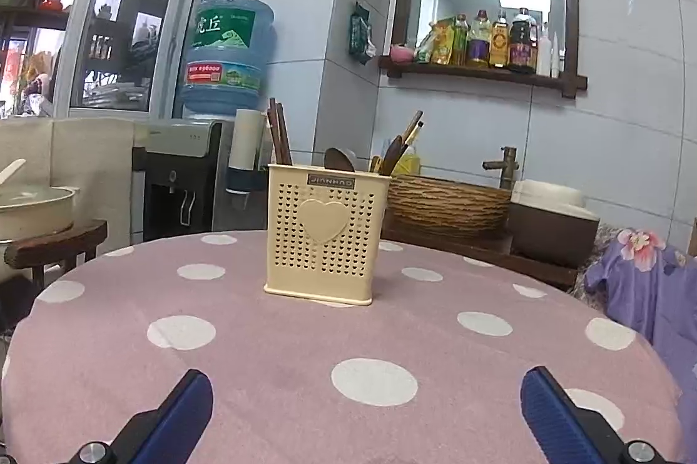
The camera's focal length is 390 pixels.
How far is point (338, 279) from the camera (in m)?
0.461
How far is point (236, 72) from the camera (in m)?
1.000
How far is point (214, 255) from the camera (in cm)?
59.1
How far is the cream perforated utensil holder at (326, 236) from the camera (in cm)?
46.0
